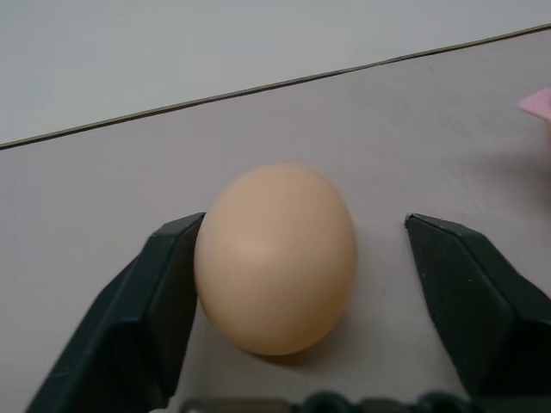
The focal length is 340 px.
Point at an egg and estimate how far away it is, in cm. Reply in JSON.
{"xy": [276, 253], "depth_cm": 6.4}
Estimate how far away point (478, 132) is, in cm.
12.3
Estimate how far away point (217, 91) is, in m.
0.160
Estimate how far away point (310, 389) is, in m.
0.076
